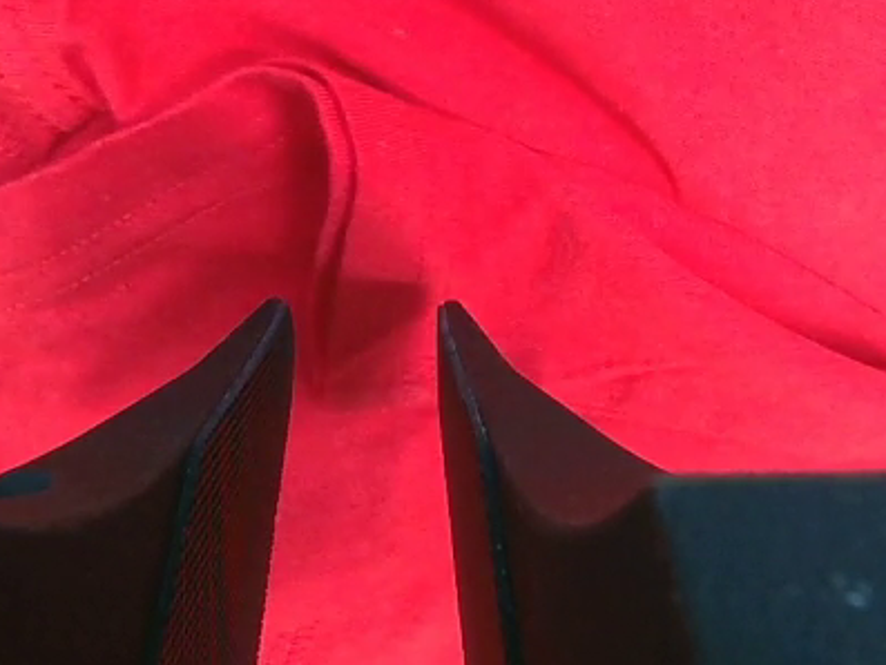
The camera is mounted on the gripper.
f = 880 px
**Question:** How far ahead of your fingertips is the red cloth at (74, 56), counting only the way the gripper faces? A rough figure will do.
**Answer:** About 3 cm

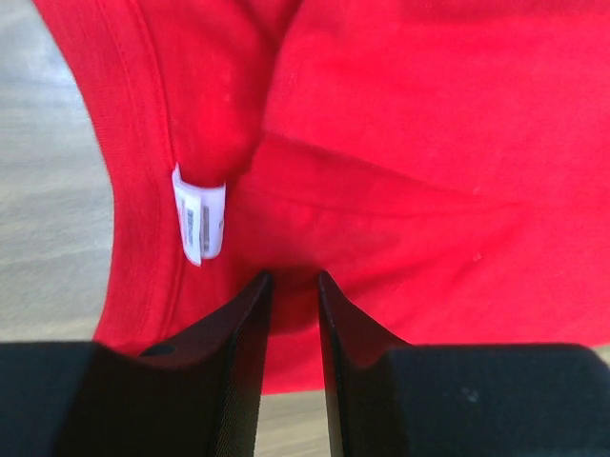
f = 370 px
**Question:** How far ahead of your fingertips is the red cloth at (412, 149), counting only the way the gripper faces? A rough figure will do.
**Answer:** About 3 cm

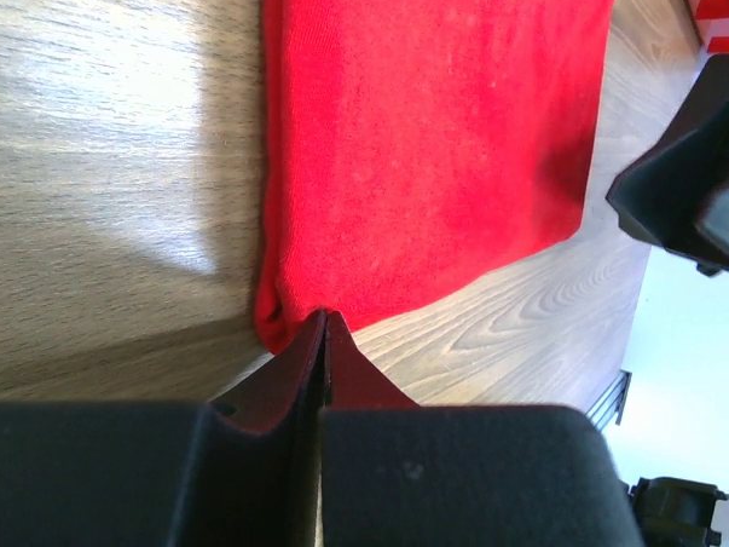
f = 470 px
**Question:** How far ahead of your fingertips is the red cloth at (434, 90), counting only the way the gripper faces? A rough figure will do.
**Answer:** About 7 cm

